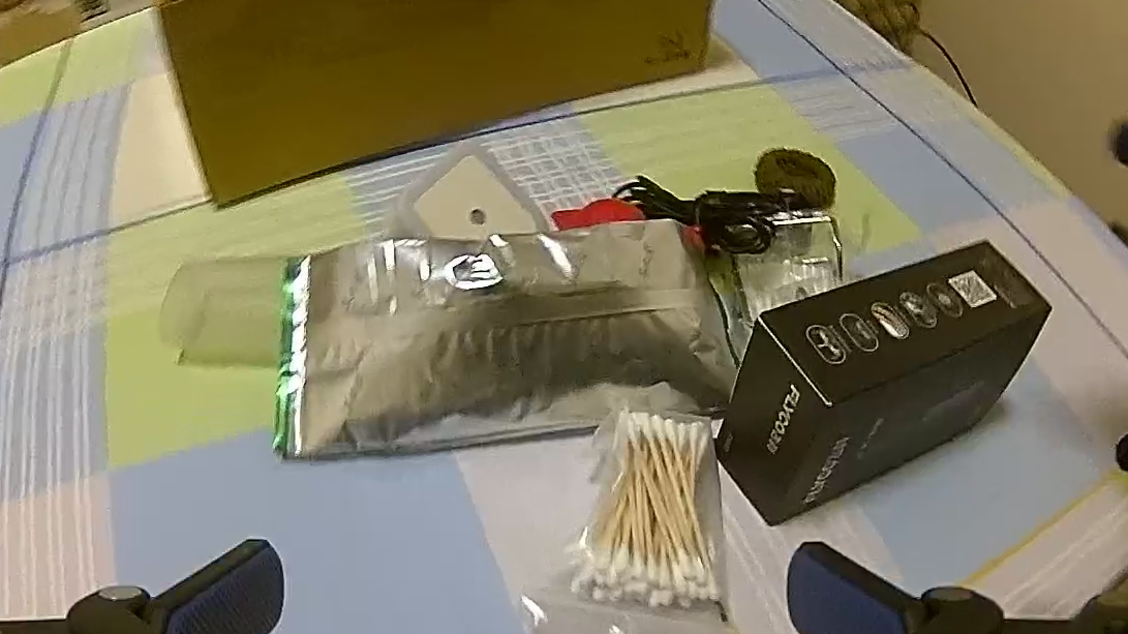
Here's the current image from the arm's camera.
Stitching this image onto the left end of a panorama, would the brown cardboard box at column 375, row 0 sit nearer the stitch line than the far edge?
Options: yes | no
no
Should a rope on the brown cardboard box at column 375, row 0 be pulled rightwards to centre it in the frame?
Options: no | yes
yes
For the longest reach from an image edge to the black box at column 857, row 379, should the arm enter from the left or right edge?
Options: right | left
left
